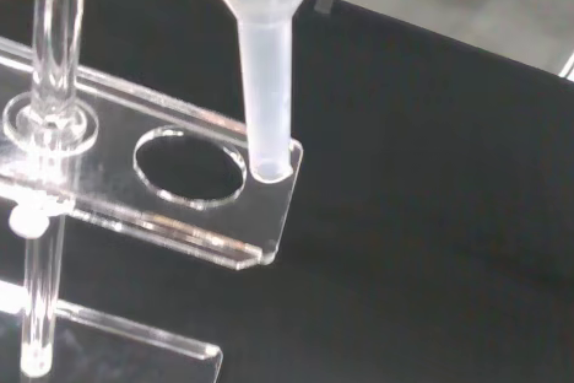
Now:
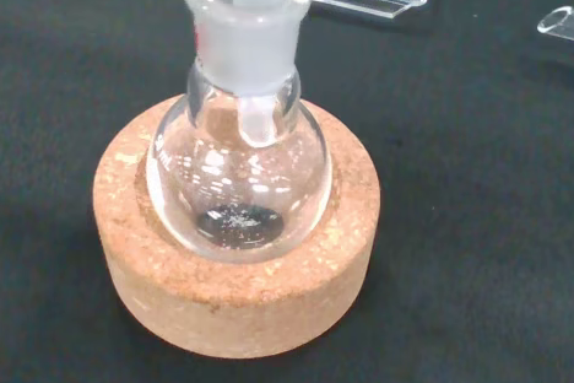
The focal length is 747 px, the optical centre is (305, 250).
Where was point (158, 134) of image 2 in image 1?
out of view
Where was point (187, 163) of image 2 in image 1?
out of view
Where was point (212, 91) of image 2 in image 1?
out of view
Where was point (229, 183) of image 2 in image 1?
out of view
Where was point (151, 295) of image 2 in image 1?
out of view
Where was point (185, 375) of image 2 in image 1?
out of view
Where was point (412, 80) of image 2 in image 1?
out of view
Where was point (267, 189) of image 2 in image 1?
out of view
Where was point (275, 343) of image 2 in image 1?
out of view
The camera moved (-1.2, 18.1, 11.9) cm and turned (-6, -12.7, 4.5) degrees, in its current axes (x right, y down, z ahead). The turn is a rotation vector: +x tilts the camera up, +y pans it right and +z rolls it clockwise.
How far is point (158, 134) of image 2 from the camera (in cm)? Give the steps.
Same point in image 1: out of view, so can't triangulate
Estimated depth ≈ 19.9 cm
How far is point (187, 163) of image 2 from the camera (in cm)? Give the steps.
Same point in image 1: out of view, so can't triangulate
Estimated depth ≈ 18.9 cm
